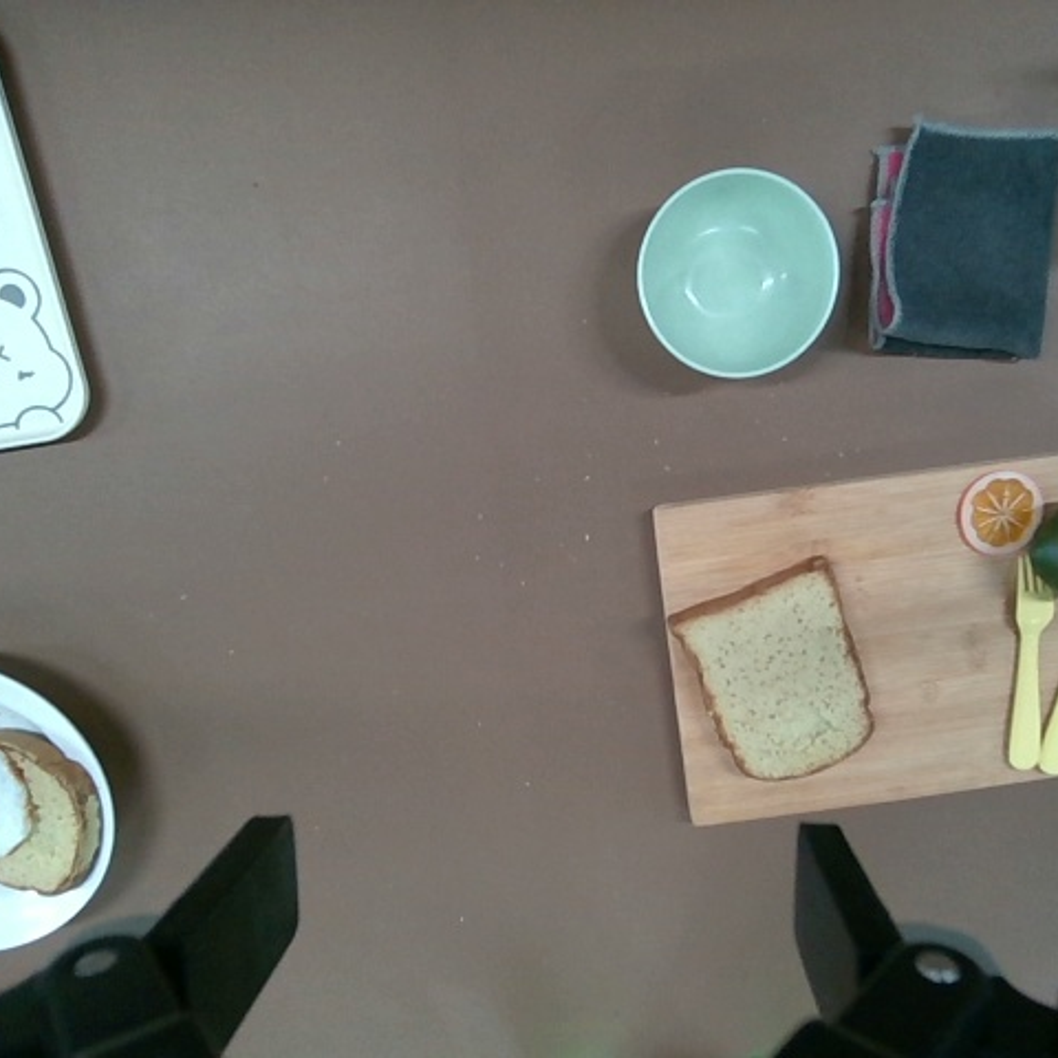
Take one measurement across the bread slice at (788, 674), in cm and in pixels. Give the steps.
True size ≈ 11.0 cm
Endpoints: (707, 708), (854, 648)
Apparent size = √((854 − 707)² + (708 − 648)²) = 159 px
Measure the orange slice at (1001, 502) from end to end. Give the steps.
True size ≈ 5.7 cm
Endpoints: (1001, 470), (1001, 554)
Apparent size = 554 − 470 = 84 px
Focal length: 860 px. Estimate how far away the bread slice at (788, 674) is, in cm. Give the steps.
Depth = focal length × true size / apparent size = 860 × 11.0 / 159 = 59.5 cm
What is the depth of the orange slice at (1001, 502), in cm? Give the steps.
Depth = focal length × true size / apparent size = 860 × 5.7 / 84 = 58.4 cm
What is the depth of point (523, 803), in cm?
63.1
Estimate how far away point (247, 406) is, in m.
0.57
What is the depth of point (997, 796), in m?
0.63
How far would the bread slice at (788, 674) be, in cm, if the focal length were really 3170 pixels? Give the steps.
Depth = focal length × true size / apparent size = 3170 × 11.0 / 159 = 219.3 cm
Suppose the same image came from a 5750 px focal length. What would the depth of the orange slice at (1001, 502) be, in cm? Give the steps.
Depth = focal length × true size / apparent size = 5750 × 5.7 / 84 = 390.2 cm
